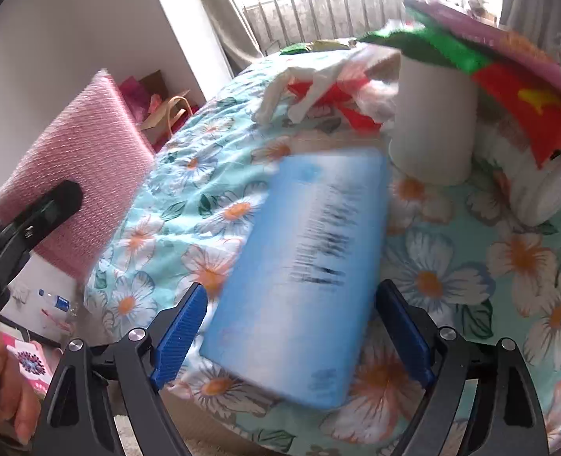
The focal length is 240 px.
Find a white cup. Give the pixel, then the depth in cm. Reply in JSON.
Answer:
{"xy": [433, 119], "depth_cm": 12.5}

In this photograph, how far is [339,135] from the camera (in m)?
0.219

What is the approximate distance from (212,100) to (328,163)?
12.63 inches

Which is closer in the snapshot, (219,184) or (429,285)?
(429,285)

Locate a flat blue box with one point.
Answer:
(308, 260)

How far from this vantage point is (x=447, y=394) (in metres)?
0.042

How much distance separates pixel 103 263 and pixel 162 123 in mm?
808

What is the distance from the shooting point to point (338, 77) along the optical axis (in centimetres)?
18.9

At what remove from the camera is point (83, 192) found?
10.6 cm

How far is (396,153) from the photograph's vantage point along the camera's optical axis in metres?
0.164

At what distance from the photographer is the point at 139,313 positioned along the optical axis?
0.563ft

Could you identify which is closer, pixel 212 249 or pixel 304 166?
pixel 304 166

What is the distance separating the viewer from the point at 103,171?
117 mm

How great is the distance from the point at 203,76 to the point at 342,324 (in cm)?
121.1

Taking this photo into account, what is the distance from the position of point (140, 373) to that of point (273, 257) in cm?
8.5

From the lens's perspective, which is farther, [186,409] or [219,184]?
[219,184]

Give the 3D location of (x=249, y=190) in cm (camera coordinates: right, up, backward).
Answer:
(-2.7, 3.2, -20.7)

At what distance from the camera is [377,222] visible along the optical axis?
0.124 m

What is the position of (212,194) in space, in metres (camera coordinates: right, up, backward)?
(-0.065, 0.031, -0.222)
